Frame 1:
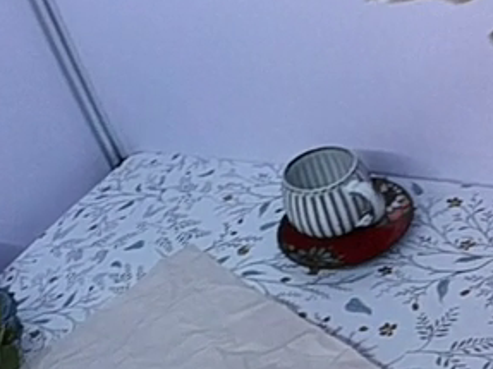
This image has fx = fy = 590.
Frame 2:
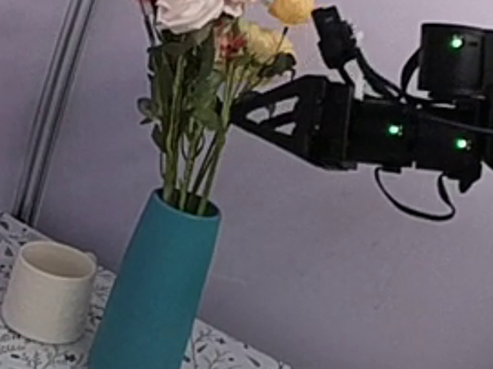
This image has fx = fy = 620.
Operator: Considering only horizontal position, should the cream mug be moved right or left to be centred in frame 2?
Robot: right
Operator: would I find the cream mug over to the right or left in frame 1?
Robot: right
